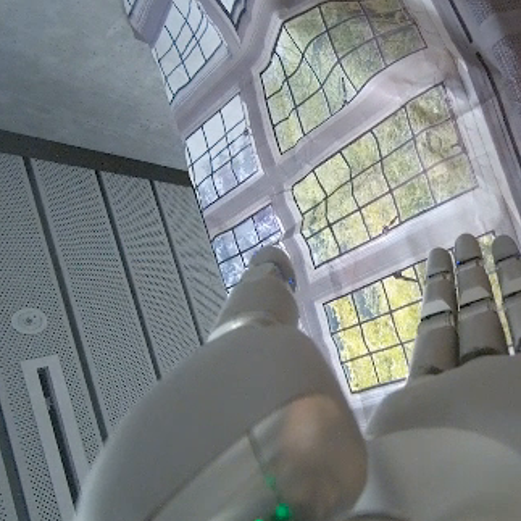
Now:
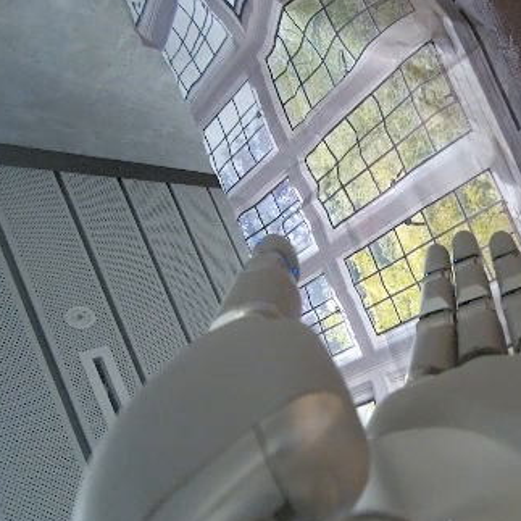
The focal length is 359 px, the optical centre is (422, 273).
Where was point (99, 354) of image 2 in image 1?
[45, 363]
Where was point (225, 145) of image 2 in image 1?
[206, 159]
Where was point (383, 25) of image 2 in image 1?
[390, 58]
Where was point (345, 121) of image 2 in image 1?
[340, 155]
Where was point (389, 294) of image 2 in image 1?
[369, 350]
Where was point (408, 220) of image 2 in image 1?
[398, 273]
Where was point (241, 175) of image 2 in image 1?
[220, 193]
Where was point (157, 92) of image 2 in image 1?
[147, 87]
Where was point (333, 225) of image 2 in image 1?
[314, 264]
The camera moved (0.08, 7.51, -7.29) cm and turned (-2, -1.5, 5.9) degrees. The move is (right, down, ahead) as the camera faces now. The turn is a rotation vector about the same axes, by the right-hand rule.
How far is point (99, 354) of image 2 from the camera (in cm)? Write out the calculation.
Same point in image 1: (45, 363)
Lens distortion: small, but non-square pixels can throw off triangulation
Depth by eye ≈ 114.4 cm
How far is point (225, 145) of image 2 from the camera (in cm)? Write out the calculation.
Same point in image 1: (206, 159)
Lens distortion: small, but non-square pixels can throw off triangulation
Depth by eye ≈ 87.7 cm
